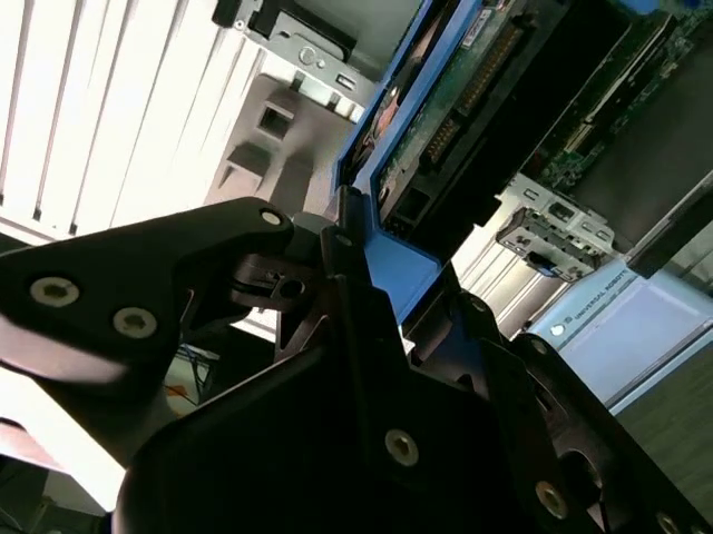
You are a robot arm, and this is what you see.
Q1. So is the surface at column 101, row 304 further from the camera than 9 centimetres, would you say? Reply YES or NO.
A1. NO

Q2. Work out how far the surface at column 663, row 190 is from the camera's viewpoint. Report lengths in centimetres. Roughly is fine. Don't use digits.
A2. thirty-four centimetres

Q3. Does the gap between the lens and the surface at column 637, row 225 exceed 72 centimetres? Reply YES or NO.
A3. NO

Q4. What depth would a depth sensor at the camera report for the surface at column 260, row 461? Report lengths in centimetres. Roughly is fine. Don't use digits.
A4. six centimetres

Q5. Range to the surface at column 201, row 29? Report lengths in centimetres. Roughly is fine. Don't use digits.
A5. forty centimetres

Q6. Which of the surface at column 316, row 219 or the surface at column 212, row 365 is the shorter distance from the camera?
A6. the surface at column 316, row 219

